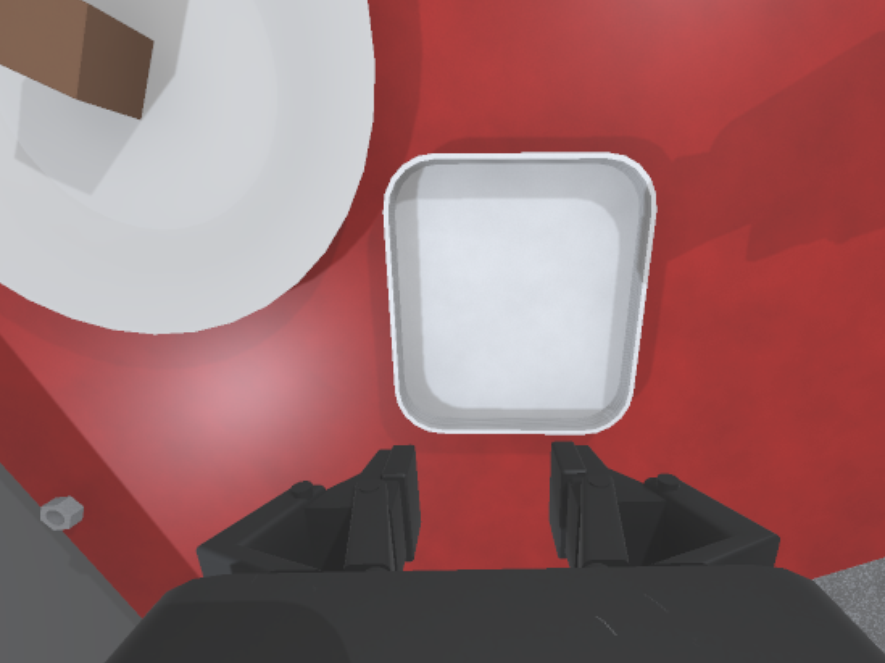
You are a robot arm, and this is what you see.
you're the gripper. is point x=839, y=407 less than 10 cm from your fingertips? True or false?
false
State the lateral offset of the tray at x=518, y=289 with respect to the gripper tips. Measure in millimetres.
right by 21 mm
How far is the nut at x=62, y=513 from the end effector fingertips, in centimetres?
32.9 cm
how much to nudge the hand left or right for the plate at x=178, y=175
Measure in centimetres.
left by 15.8 cm
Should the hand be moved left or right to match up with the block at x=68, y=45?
left
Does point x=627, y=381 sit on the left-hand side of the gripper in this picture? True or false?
false
